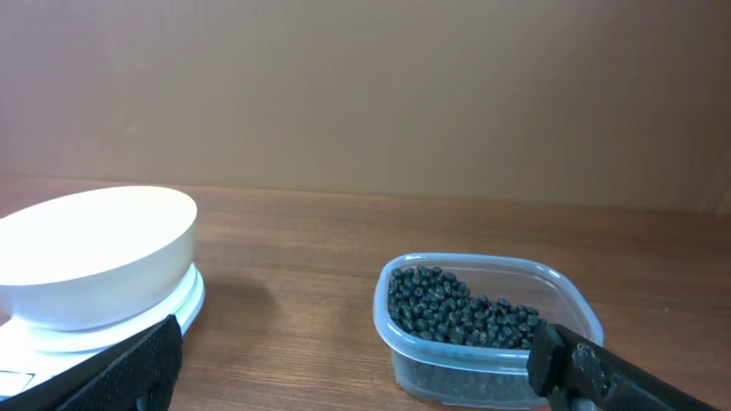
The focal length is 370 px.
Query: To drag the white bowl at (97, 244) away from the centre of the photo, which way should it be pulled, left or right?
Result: left
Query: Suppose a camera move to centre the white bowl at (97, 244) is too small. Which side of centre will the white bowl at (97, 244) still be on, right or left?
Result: left
